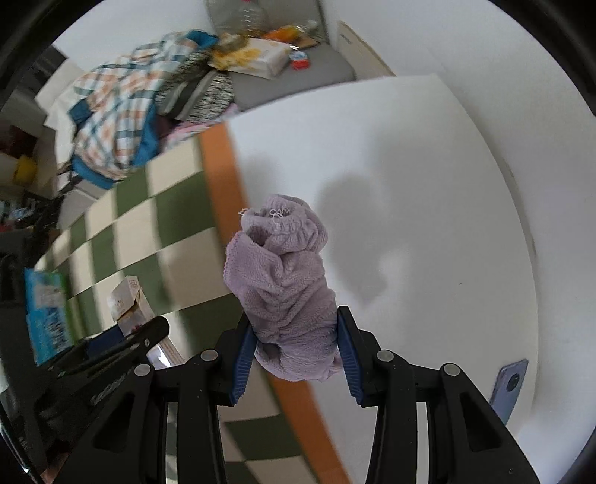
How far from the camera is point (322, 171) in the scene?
0.229 m

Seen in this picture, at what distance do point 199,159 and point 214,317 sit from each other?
0.183m

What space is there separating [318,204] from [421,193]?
0.380 ft

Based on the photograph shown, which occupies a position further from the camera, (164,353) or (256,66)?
(256,66)

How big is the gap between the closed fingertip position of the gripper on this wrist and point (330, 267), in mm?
98

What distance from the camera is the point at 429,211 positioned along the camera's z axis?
0.706ft

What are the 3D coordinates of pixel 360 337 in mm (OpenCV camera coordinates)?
(26, 35, 87)

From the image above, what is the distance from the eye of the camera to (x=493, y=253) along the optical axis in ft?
0.666

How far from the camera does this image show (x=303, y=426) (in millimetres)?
202

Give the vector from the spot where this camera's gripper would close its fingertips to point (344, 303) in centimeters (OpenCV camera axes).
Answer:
(4.6, 1.2, 8.5)

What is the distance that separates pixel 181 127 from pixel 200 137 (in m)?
0.597

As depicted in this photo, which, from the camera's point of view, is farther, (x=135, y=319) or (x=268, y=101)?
(x=268, y=101)

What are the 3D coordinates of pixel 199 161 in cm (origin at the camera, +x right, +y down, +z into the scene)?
(-11.6, -11.0, 24.4)

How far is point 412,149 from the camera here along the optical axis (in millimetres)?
224

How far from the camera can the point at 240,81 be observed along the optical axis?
57.8cm

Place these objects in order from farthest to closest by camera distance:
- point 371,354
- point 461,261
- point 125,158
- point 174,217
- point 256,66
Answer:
point 125,158 → point 256,66 → point 174,217 → point 461,261 → point 371,354

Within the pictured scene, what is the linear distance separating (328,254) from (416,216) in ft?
0.338

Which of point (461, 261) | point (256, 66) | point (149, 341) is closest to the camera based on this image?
point (149, 341)

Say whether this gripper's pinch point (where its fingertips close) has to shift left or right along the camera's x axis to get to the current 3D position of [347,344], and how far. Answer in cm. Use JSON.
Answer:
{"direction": "right", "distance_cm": 2.0}

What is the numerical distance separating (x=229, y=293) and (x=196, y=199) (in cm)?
11.2

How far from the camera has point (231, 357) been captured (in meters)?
0.076

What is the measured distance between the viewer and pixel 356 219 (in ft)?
0.726

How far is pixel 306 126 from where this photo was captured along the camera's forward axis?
9.30 inches

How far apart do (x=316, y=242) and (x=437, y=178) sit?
20.2 centimetres

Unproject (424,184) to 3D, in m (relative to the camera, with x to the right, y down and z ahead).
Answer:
(0.142, -0.075, 0.218)

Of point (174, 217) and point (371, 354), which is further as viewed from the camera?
point (174, 217)

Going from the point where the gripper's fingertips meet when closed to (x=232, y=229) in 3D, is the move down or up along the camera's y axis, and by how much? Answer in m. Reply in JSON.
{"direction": "up", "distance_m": 0.060}
